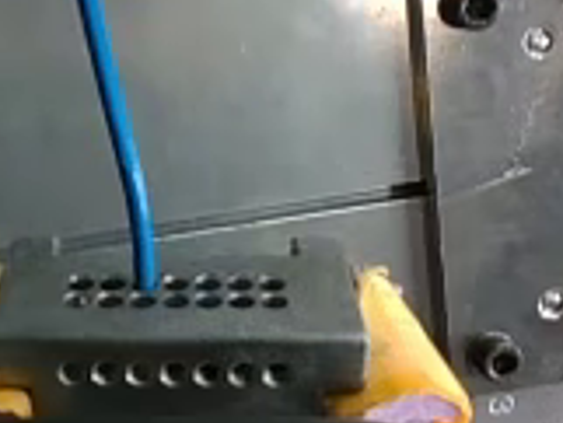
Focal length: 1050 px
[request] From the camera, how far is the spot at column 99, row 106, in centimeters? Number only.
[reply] 22
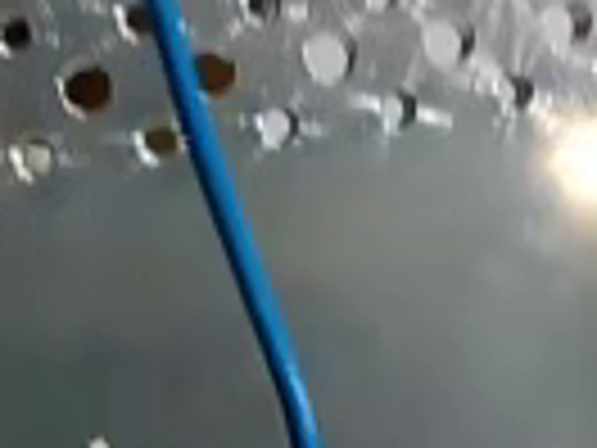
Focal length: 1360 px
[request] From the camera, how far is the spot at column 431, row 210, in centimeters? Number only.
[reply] 23
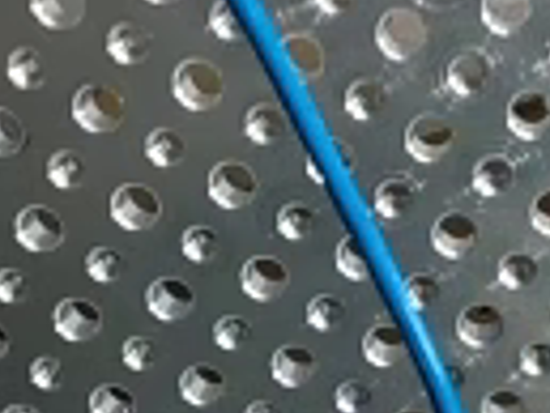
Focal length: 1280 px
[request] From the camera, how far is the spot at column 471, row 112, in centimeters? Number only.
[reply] 25
